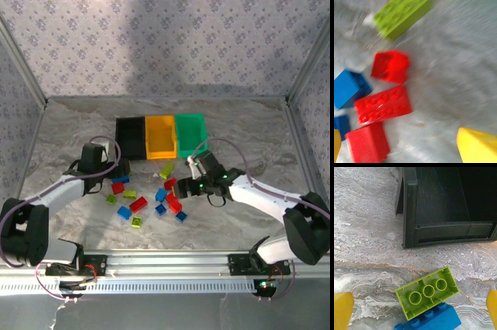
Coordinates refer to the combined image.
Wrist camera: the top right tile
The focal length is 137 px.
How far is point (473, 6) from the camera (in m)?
0.14
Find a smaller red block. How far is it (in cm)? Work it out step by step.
Pixel: (367, 144)
Opposite edges: (350, 153), (387, 140)
Size in pixels = sqrt((387 - 350)^2 + (153 - 140)^2) = 39 px
Physical size: about 4.3 cm
Distance = focal length * physical size / size in pixels = 137 * 4.3 / 39 = 15.1 cm
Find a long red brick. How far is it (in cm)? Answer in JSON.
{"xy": [383, 104], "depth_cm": 14.9}
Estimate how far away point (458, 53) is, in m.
0.14
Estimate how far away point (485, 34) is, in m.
0.14
